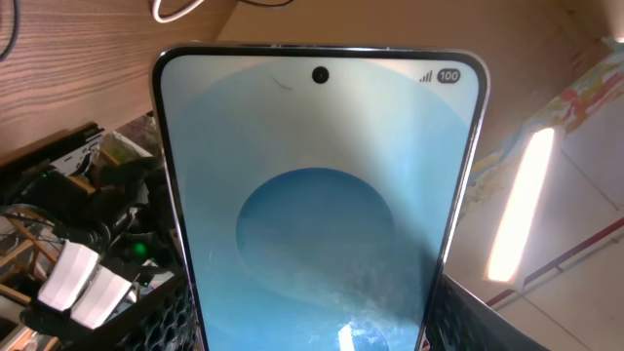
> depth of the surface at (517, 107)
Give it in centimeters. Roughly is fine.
Depth: 82 centimeters.
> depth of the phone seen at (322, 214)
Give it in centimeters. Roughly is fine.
Depth: 8 centimeters.
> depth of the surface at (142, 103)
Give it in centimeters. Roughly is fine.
Depth: 68 centimeters.
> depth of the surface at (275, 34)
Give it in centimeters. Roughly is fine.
Depth: 81 centimeters.
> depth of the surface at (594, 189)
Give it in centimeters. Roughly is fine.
Depth: 207 centimeters.
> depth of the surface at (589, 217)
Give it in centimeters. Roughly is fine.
Depth: 205 centimeters.
